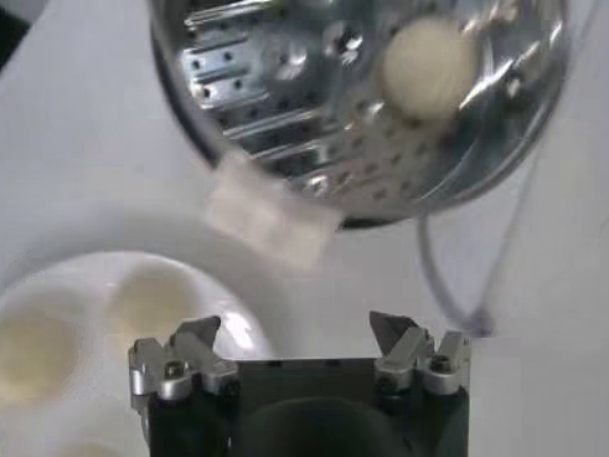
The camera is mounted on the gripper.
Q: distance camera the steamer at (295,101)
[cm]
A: around 32.0 cm
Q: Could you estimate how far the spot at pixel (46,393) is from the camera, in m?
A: around 0.377 m
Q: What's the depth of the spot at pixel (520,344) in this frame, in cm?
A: around 51.8 cm
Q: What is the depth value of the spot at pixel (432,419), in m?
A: around 0.133 m
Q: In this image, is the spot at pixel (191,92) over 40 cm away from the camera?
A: nope
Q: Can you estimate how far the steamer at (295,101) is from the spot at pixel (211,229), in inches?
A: around 7.1 in
